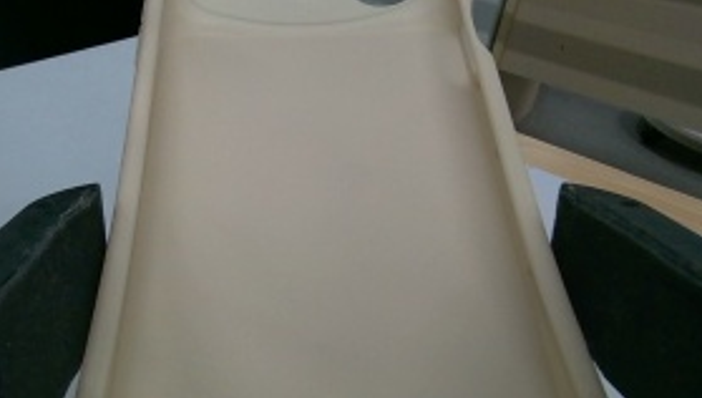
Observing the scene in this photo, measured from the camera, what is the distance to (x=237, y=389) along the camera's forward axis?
85 millimetres

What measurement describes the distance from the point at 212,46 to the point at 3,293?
0.287ft

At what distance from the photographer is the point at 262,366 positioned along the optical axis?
3.44 inches

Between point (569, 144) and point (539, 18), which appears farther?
point (569, 144)

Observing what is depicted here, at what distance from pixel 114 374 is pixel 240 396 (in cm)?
2.0

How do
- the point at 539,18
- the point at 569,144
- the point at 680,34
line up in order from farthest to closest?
the point at 569,144 → the point at 539,18 → the point at 680,34

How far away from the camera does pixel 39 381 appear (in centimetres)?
6.7

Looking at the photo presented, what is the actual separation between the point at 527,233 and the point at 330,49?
6.7cm

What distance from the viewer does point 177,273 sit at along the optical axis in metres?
0.092

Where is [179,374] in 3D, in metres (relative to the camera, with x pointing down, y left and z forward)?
(0.028, 0.027, 0.085)

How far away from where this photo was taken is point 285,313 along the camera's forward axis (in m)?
0.092

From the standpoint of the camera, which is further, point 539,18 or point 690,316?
point 539,18

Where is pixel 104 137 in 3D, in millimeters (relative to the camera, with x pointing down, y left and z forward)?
(-45, 181, 380)

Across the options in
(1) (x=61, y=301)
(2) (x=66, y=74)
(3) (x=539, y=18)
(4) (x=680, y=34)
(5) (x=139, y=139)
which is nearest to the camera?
(1) (x=61, y=301)

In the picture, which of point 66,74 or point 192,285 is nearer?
point 192,285

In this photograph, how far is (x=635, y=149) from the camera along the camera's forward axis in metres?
1.921

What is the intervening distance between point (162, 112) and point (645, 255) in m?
0.091

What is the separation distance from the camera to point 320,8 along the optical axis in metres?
0.143

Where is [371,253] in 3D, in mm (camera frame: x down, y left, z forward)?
(9, -3, 98)

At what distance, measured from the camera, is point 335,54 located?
13.3cm

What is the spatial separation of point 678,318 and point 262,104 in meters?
0.084

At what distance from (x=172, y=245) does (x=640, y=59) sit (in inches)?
56.59

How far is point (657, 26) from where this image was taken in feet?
4.162
